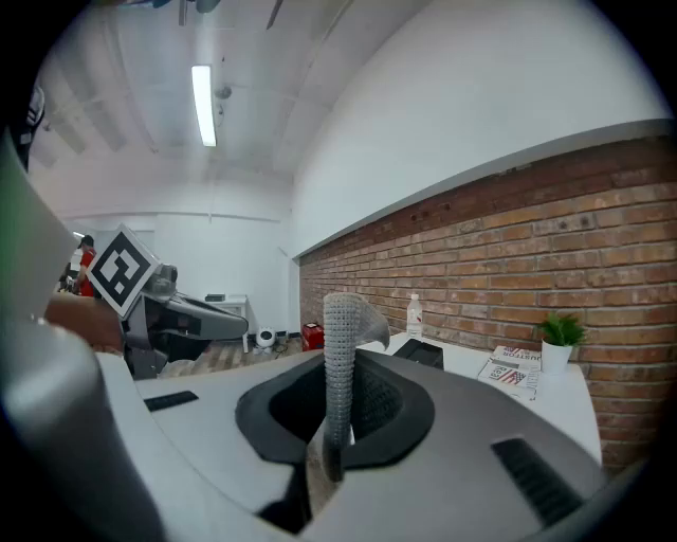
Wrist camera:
Please determine whether point <398, 335> is closer to the camera than the cloth at <341, 355>. Write 1 for yes and 0 for no. -> 0
Please determine whether point <212, 162> is closer to the camera than the telephone at <422, 353>. Write 1 for yes and 0 for no. -> 0
Please determine whether point <482, 281> is closer to the camera than point <275, 196>. Write 1 for yes and 0 for no. -> 1
Please determine whether point <252, 152> is closer to the camera than point <418, 219>. Write 1 for yes and 0 for no. -> 0
Give me the depth of point <410, 245>. Measure in m. -> 0.830 metres
Find the real distance, not the image one, between the telephone at <422, 353> and point <410, 245>. Measure in m. -> 0.589 metres
